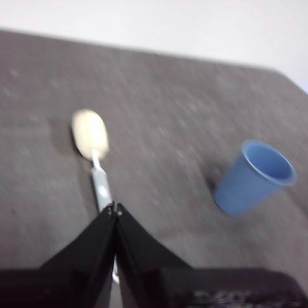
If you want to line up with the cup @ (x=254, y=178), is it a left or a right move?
Right
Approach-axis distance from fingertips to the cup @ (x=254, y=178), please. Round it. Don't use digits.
Ten inches
